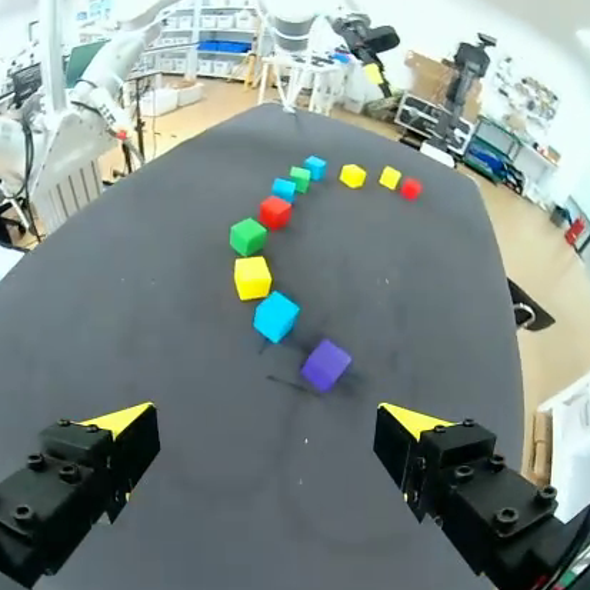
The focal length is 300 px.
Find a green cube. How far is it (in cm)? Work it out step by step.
Location: (247, 235)
Edges: (235, 251), (259, 222)
Apparent size = √((259 - 235)² + (251 - 222)²) = 38 px
True size ≈ 4.4 cm
Depth = focal length · true size / apparent size = 300 · 4.4 / 38 = 34.7 cm
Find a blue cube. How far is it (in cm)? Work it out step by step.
Location: (276, 313)
Edges: (260, 332), (291, 301)
Apparent size = √((291 - 260)² + (332 - 301)²) = 44 px
True size ≈ 4.2 cm
Depth = focal length · true size / apparent size = 300 · 4.2 / 44 = 28.6 cm
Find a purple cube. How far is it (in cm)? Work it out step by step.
Location: (327, 363)
Edges: (311, 382), (339, 348)
Apparent size = √((339 - 311)² + (382 - 348)²) = 44 px
True size ≈ 3.9 cm
Depth = focal length · true size / apparent size = 300 · 3.9 / 44 = 26.6 cm
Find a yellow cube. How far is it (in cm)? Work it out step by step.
Location: (250, 270)
Edges: (250, 257), (255, 297)
Apparent size = √((255 - 250)² + (297 - 257)²) = 40 px
True size ≈ 4.1 cm
Depth = focal length · true size / apparent size = 300 · 4.1 / 40 = 30.8 cm
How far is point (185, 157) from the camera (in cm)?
49.5
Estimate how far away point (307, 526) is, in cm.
18.7
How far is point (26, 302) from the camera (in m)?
0.269
